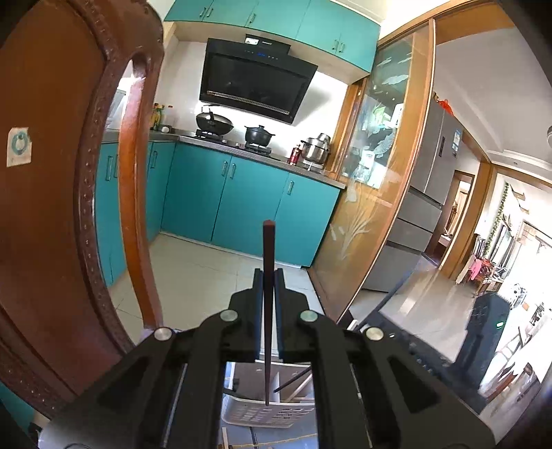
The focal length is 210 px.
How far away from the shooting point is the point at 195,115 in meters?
1.69

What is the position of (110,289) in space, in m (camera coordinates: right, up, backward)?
(-0.802, -0.346, -0.833)

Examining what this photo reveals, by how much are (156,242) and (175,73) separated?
5.210 ft

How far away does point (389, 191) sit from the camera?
1.00 m

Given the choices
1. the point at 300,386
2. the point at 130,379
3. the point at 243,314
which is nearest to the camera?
the point at 130,379

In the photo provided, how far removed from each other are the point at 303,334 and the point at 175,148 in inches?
60.62

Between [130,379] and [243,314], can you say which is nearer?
[130,379]

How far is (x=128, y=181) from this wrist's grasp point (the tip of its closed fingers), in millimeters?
208

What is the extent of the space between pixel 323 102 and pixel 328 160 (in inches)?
23.49

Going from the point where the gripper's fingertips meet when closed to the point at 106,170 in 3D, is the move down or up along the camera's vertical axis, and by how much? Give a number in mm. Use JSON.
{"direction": "up", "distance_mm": 236}

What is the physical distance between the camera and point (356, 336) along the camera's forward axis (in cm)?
6.8

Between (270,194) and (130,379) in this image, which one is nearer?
(130,379)

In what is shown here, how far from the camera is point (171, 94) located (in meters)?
1.60

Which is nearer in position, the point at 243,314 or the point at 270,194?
the point at 243,314

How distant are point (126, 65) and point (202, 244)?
156.8cm

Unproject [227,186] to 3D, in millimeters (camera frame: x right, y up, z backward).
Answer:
(-279, 255, -1474)

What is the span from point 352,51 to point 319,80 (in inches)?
20.79

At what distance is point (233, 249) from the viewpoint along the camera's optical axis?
5.436 feet

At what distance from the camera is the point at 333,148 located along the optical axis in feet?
6.15

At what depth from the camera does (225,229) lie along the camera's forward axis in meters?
1.59

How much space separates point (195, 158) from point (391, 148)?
1284 mm

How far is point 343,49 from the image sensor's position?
47.32 inches

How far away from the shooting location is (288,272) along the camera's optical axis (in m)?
1.68

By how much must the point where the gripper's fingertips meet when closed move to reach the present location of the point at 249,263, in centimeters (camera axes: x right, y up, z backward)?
(-13.3, -27.5, -148.0)

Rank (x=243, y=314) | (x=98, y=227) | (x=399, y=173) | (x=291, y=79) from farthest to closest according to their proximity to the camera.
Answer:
(x=291, y=79)
(x=399, y=173)
(x=98, y=227)
(x=243, y=314)

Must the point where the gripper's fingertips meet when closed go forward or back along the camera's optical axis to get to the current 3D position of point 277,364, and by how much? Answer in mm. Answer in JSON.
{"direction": "forward", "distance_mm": 133}

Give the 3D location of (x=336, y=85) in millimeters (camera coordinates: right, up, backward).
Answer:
(699, 1371, -1725)
